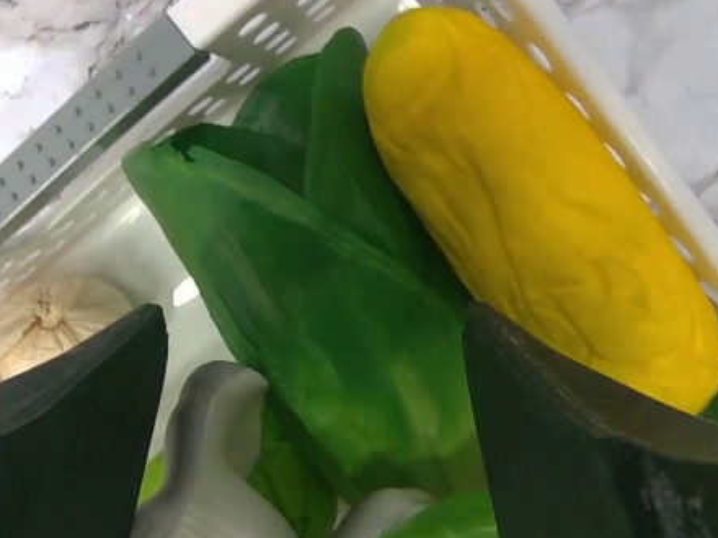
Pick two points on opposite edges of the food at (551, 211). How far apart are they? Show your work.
True size ≈ 4.3 cm
Edge pixels: (460, 274), (619, 166)
Apparent size = √((619 - 460)² + (274 - 166)²) = 192 px
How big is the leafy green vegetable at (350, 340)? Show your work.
True size ≈ 10.9 cm
Edge pixels: (210, 150), (459, 488)
Apparent size = √((459 - 210)² + (488 - 150)²) = 420 px
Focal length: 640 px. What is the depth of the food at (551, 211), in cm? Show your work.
Depth = focal length · true size / apparent size = 640 · 4.3 / 192 = 14.3 cm
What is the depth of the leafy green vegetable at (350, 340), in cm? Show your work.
Depth = focal length · true size / apparent size = 640 · 10.9 / 420 = 16.6 cm
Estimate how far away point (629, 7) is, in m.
0.212
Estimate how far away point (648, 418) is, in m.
0.080
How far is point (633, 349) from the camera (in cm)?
14.2
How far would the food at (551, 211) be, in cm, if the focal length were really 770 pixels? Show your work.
Depth = focal length · true size / apparent size = 770 · 4.3 / 192 = 17.2 cm
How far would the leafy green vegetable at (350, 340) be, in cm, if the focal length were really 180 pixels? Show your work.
Depth = focal length · true size / apparent size = 180 · 10.9 / 420 = 4.7 cm
